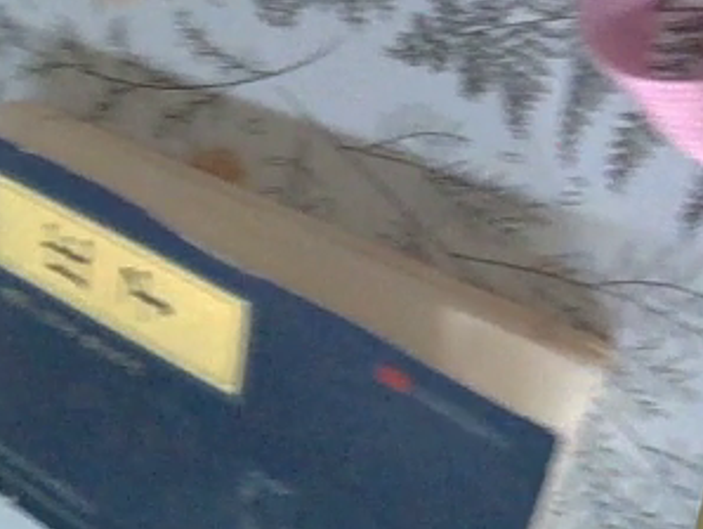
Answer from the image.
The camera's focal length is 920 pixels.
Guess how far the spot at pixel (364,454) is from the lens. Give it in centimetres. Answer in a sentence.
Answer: The spot at pixel (364,454) lies at roughly 22.7 cm from the camera.
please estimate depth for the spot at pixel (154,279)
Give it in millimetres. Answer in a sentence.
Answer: Seen from the camera, the spot at pixel (154,279) lies at a depth of 239 mm.
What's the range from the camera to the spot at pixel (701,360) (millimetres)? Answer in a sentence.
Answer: Relative to the camera, the spot at pixel (701,360) sits at a depth of 220 mm.
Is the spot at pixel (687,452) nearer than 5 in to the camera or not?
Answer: No
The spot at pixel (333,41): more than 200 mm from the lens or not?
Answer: Yes
